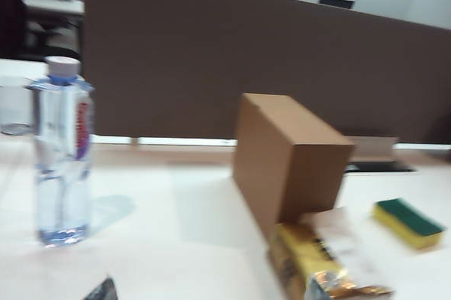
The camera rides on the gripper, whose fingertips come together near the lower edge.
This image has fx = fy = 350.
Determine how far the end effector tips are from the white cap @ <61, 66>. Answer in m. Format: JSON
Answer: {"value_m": 0.359}
